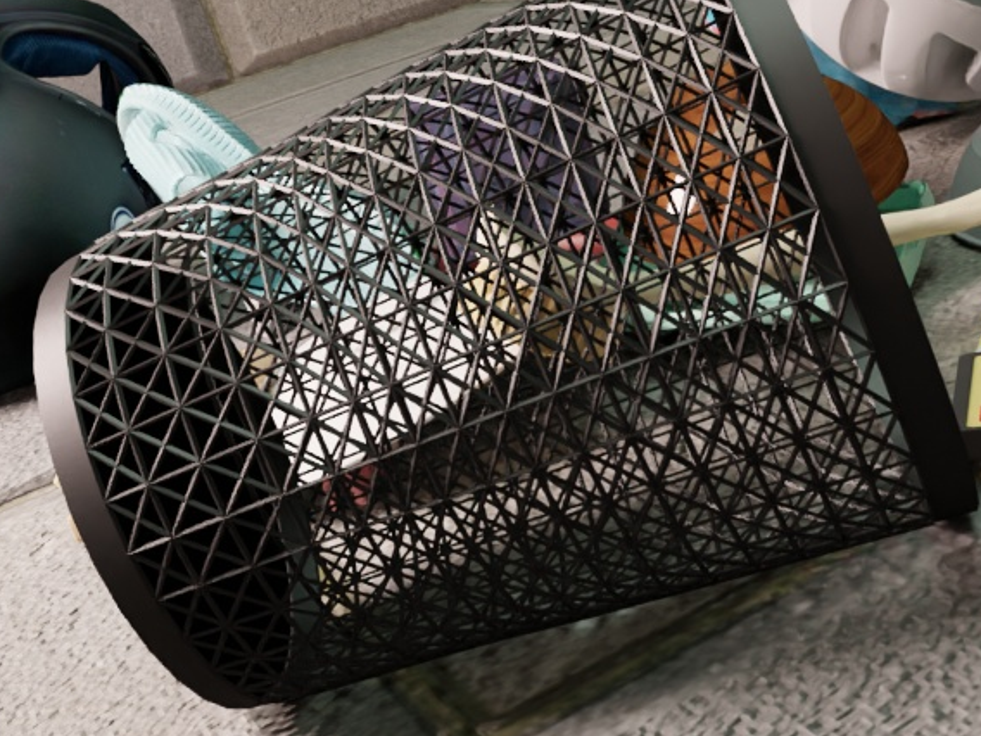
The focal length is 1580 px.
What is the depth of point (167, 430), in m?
0.731
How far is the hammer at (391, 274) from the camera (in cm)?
98.7
